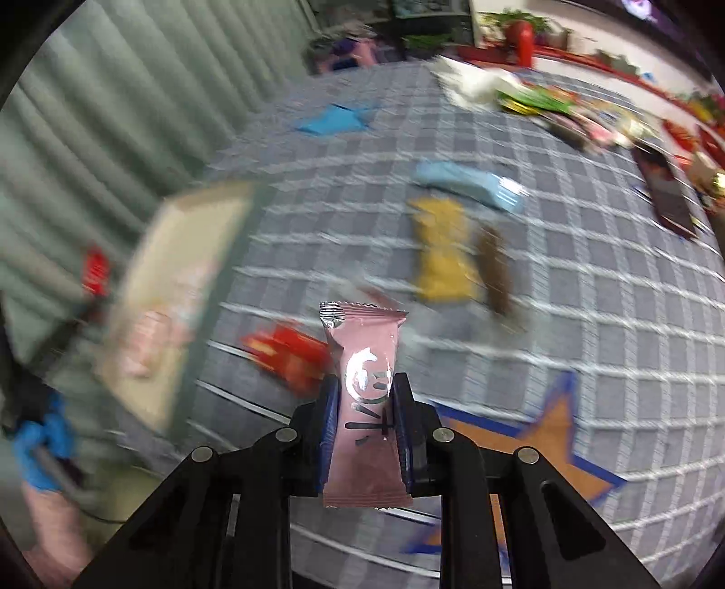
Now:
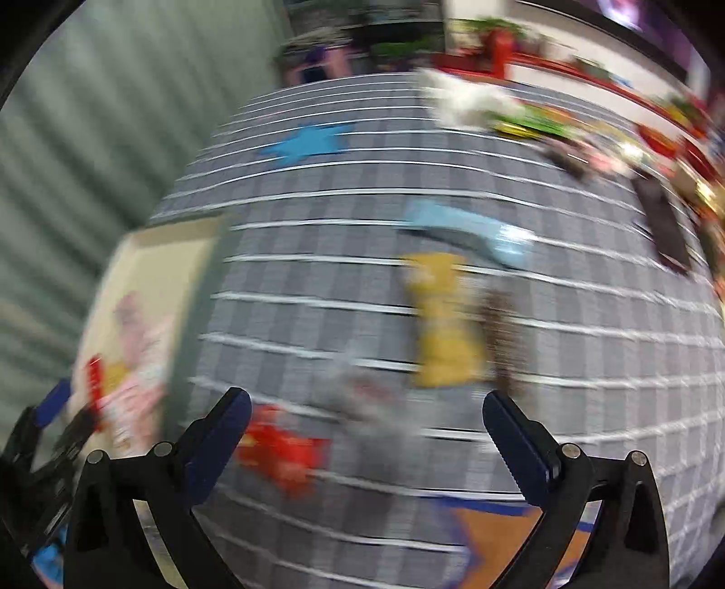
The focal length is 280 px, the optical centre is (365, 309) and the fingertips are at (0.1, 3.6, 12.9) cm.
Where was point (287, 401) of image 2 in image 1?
[306, 316]
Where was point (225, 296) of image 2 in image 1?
[259, 237]
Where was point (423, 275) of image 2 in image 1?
[429, 217]
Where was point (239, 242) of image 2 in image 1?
[274, 197]
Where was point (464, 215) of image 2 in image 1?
[468, 172]
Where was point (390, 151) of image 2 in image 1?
[409, 125]
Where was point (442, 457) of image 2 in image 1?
[441, 366]
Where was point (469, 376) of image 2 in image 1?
[466, 297]
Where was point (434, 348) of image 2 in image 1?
[434, 272]
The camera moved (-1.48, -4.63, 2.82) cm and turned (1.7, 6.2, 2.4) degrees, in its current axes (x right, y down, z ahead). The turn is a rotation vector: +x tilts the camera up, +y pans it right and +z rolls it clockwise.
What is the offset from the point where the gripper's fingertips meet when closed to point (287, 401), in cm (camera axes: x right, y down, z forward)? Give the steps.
In image 1: (306, 316)
Lens distortion: too large to triangulate
Estimated depth ≈ 17.3 cm
Right of the camera ≈ -5.1 cm
Down from the camera ≈ 6.1 cm
Offset = (right, down, depth) - fingertips = (-5.1, 6.1, 17.3) - (0.1, 3.6, 12.9) = (-5.2, 2.5, 4.4) cm
Between the fingers? no
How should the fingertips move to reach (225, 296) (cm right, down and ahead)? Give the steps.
In image 1: (259, 237)
Lens distortion: too large to triangulate
Estimated depth ≈ 21.8 cm
Right of the camera ≈ -12.0 cm
Down from the camera ≈ -1.1 cm
Offset = (right, down, depth) - fingertips = (-12.0, -1.1, 21.8) - (0.1, 3.6, 12.9) = (-12.1, -4.7, 8.9) cm
Between the fingers? no
